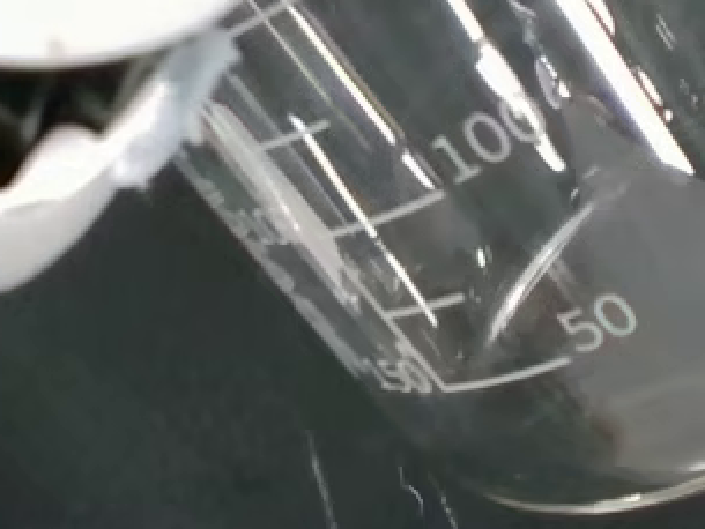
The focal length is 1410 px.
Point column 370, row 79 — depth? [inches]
5.4 in.
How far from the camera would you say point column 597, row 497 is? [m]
0.147 m.
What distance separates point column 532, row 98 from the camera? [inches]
5.4 in.
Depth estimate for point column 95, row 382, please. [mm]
257 mm.
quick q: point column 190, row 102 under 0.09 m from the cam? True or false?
False.
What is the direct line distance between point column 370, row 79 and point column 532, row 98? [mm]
16 mm.
